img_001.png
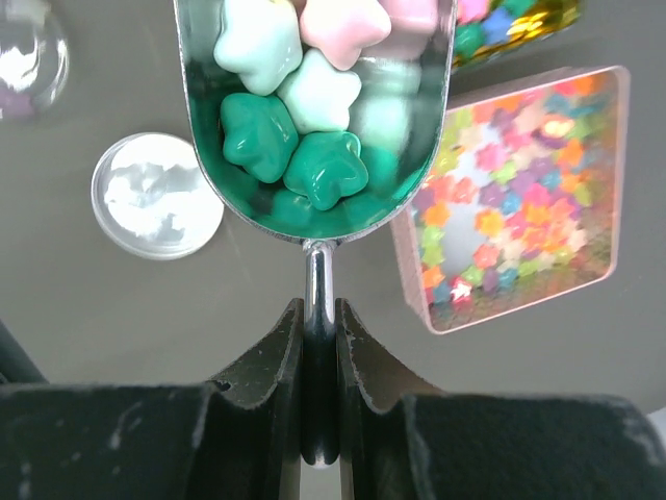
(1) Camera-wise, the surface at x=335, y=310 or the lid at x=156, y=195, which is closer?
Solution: The surface at x=335, y=310
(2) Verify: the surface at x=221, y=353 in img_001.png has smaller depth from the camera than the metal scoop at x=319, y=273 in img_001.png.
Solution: No
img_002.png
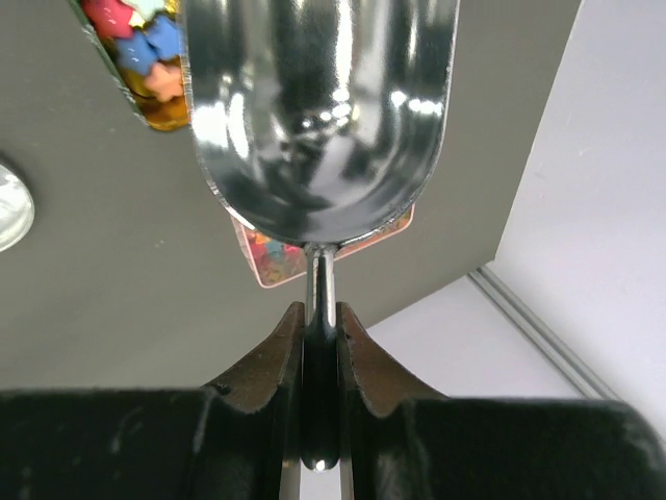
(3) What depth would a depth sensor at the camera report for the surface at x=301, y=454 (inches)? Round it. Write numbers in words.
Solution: Four inches
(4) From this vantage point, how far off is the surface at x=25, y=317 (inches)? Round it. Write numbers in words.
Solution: Thirteen inches
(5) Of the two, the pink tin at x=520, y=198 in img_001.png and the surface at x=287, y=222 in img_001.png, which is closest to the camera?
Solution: The surface at x=287, y=222 in img_001.png
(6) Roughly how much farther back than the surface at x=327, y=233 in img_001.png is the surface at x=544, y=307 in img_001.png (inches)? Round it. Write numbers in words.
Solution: Eleven inches
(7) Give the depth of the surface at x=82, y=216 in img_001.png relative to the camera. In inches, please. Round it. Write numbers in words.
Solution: Eleven inches
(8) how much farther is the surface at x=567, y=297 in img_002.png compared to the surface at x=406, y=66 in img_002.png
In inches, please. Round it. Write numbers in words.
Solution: Twenty inches
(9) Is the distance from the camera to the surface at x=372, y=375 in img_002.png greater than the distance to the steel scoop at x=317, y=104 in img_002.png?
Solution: No
